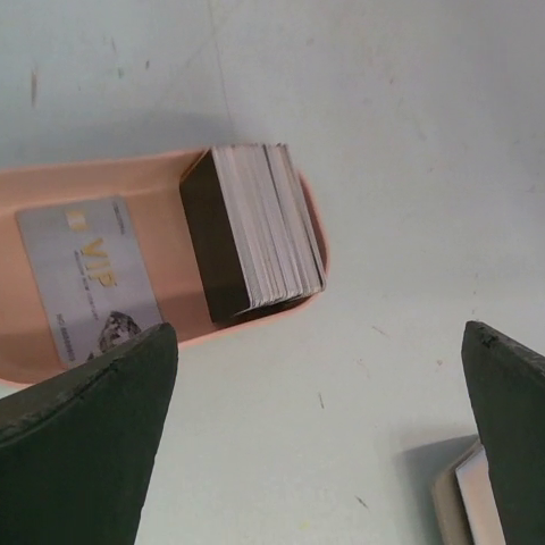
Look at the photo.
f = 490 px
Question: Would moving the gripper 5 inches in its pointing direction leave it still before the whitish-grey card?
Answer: No

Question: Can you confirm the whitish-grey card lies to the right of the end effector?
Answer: No

